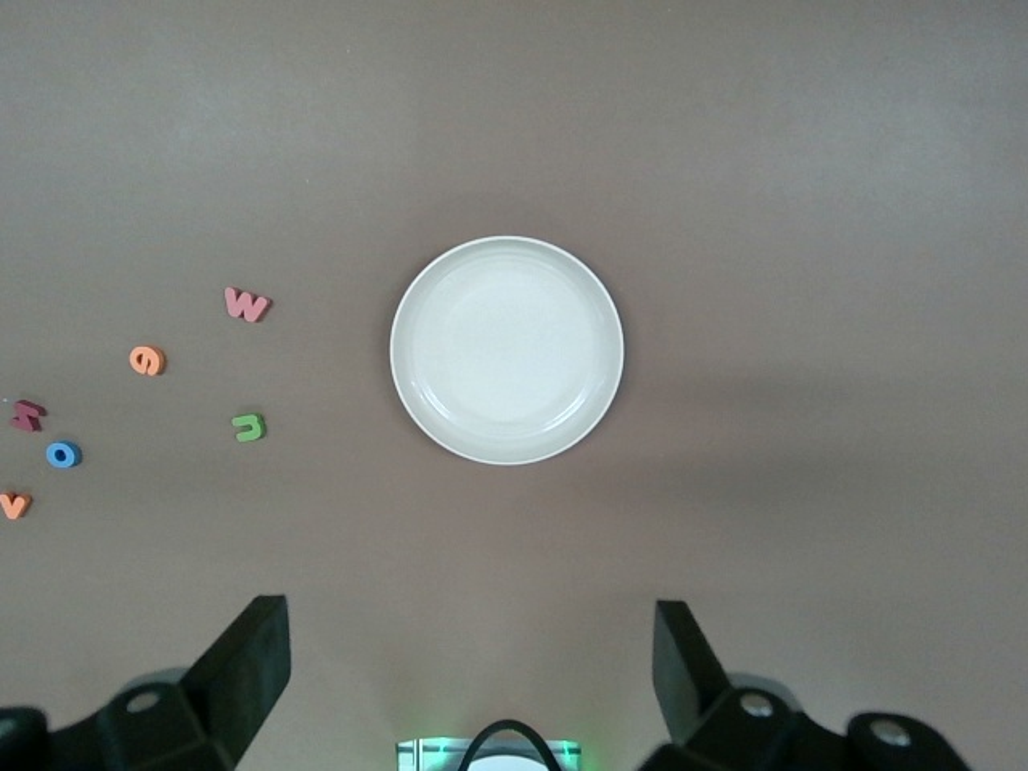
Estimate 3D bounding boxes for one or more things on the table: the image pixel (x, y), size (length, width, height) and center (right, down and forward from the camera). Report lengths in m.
1. white plate: [505, 349]; [0.195, 0.192, 0.017]; [-0.006, -0.027, 0.543] m

